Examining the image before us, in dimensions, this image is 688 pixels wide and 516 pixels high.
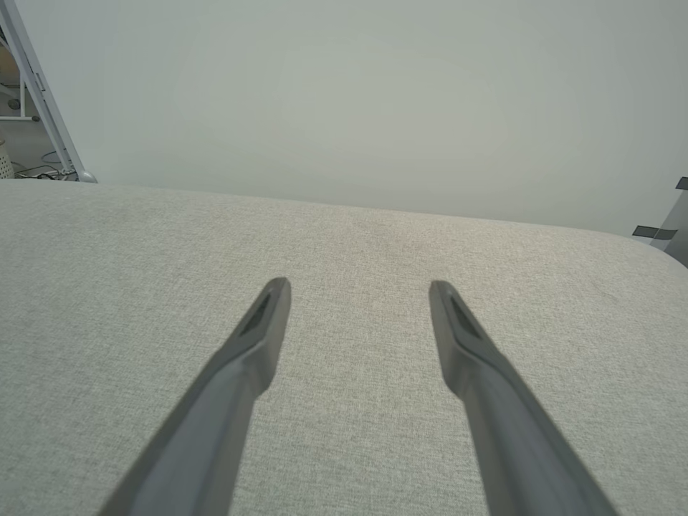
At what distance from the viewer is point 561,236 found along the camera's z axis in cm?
42.2

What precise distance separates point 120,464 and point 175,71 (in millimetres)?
629

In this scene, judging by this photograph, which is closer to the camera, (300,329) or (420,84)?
(300,329)

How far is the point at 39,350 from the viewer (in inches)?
10.06

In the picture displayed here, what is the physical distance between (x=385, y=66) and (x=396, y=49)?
27 millimetres

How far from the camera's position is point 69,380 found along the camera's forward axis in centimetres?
23.7

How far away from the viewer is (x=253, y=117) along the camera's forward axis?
0.63m

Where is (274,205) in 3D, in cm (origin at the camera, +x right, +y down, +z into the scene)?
(-9.2, -6.9, 45.9)

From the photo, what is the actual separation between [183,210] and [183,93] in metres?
0.32

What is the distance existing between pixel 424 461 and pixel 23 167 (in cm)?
189.0

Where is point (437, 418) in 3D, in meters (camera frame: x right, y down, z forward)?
(0.060, 0.103, 0.223)

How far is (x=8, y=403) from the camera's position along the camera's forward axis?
224 millimetres

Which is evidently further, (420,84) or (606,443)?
(420,84)

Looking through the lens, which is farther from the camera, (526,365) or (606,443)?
(526,365)

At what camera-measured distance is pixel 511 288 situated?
12.93 inches

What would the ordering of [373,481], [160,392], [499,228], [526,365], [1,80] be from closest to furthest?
[373,481]
[160,392]
[526,365]
[499,228]
[1,80]

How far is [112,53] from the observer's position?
614 mm

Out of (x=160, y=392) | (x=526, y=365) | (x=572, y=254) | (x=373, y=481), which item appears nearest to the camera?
(x=373, y=481)

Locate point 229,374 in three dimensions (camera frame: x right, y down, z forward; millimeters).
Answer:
(-24, 25, 74)

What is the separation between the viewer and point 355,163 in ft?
2.08

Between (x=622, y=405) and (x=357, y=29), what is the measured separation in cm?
54.3

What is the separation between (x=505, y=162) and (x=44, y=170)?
1.69 metres

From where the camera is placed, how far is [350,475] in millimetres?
198
